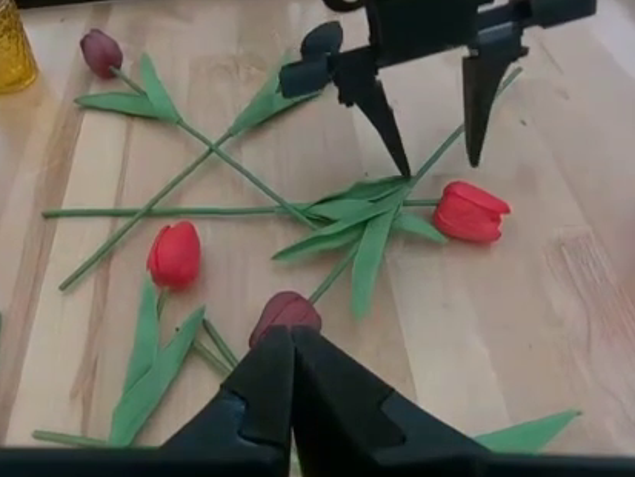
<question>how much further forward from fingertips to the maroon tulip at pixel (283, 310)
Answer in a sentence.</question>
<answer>Depth-wise, along the approach, the maroon tulip at pixel (283, 310) lies in front of the fingers by 162 millimeters.</answer>
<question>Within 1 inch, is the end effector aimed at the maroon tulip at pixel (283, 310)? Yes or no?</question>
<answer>No</answer>
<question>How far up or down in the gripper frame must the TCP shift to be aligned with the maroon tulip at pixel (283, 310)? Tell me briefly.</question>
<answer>Move 73 millimeters down.</answer>
